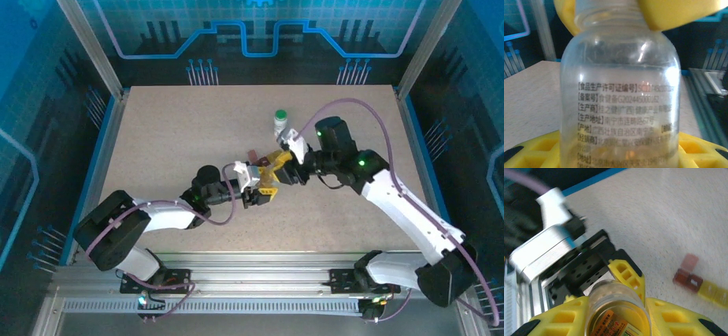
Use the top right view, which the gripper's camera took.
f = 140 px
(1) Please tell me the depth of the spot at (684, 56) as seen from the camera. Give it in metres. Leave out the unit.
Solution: 0.597
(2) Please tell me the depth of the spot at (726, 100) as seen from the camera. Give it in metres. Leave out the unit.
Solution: 0.386
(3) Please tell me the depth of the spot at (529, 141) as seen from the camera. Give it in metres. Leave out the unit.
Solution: 0.069
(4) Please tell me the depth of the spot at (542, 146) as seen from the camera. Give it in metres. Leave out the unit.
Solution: 0.070
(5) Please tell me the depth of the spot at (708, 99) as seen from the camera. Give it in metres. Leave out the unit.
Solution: 0.410
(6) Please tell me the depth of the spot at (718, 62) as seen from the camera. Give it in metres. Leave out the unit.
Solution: 0.570
